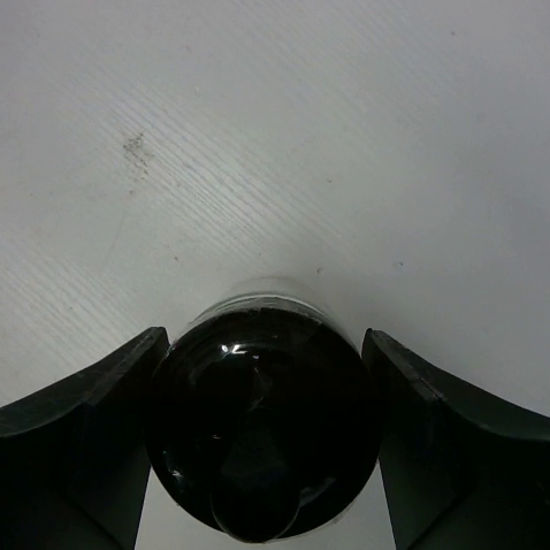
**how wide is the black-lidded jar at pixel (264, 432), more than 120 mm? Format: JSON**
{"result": false}

